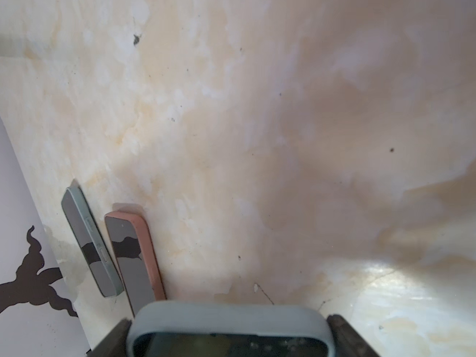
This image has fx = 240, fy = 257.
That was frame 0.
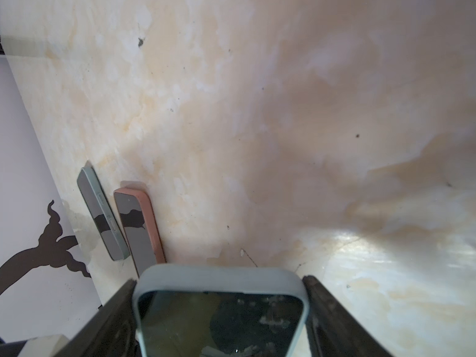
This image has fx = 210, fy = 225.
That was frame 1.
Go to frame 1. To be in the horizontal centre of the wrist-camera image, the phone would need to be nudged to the right.
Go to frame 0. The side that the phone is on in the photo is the left.
